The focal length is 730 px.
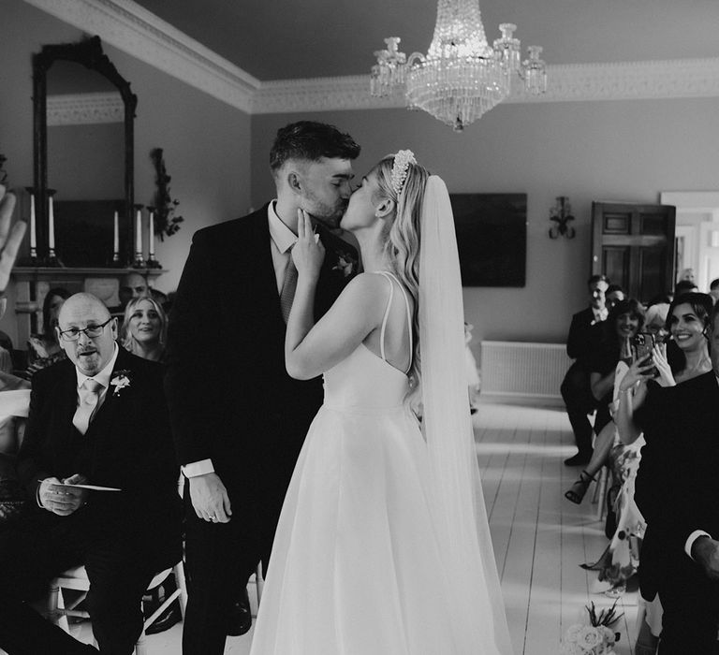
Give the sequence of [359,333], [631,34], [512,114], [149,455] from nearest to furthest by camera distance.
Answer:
[359,333], [149,455], [631,34], [512,114]

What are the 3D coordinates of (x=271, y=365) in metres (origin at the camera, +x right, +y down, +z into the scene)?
(-0.24, 0.10, 1.99)

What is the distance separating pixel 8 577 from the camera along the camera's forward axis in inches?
87.2

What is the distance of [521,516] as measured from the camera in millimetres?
4426

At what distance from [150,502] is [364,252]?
3.68 ft

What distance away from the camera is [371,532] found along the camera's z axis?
6.15ft

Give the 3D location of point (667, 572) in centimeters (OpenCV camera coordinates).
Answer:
(90, 72, 213)

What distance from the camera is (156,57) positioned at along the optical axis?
22.4ft

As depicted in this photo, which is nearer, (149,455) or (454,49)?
(149,455)

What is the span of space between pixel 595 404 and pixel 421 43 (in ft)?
13.1

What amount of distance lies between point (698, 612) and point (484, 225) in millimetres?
6666

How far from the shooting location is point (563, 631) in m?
2.92

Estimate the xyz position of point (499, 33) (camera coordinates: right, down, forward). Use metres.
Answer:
(1.32, -2.77, 6.87)

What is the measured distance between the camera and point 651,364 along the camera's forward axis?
2.84m

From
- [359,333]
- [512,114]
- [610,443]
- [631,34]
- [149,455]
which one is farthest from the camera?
[512,114]

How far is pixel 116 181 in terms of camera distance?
6250mm

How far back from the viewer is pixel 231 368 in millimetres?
1989

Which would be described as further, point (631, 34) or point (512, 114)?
point (512, 114)

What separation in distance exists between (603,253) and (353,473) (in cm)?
663

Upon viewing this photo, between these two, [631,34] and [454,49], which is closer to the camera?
[454,49]

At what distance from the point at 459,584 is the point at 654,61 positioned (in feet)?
23.8

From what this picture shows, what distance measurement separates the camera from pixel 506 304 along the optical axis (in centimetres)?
852

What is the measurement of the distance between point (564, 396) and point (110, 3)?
16.1 ft
